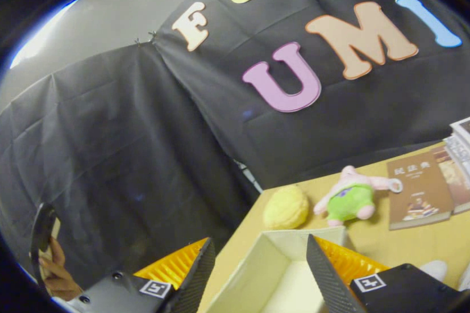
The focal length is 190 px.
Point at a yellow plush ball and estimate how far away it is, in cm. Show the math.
Location: (285, 207)
Edge pixels: (264, 208), (309, 206)
Apparent size = √((309 - 264)² + (208 - 206)²) = 45 px
Actual size ≈ 14.6 cm
Distance from the camera = focal length × actual size / apparent size = 190 × 14.6 / 45 = 61.6 cm
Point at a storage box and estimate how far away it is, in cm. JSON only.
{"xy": [278, 291], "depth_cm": 35.3}
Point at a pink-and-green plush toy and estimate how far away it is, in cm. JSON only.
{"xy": [351, 199], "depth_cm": 42.3}
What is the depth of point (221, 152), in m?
1.015
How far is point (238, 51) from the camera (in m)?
0.710
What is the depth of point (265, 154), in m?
1.001
